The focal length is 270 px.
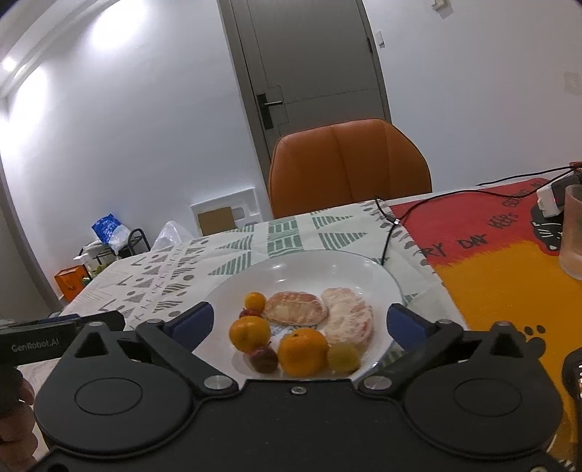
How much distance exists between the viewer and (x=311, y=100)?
151.2 cm

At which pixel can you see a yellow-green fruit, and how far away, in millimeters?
[344, 358], 190 millimeters

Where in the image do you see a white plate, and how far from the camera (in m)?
[367, 272], 0.277 m

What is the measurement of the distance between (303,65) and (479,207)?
4.747 ft

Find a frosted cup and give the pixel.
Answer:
[573,232]

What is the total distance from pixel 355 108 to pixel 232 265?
1485 mm

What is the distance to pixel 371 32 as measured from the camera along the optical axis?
130.3 cm

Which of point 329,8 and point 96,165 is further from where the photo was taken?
point 96,165

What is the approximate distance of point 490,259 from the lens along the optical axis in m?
0.292

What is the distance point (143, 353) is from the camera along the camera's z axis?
0.074 metres

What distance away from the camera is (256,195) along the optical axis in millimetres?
1749

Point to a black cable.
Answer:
[390,232]

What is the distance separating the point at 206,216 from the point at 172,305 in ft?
4.841

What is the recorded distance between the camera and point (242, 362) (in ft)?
0.769

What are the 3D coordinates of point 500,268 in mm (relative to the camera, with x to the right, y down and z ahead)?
(251, 36, 270)

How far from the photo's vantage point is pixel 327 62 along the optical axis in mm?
1411

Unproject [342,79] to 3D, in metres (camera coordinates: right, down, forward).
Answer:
(0.270, -0.996, 1.457)

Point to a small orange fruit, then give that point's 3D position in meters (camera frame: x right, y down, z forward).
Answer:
[255, 301], at (-0.048, 0.068, 0.290)

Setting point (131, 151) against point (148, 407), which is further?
point (131, 151)

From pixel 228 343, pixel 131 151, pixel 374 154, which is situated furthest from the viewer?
pixel 131 151

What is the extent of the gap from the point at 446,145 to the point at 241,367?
1.197 metres

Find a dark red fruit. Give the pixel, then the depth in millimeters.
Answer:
(264, 359), 215 millimeters

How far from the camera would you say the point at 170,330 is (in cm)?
9.0
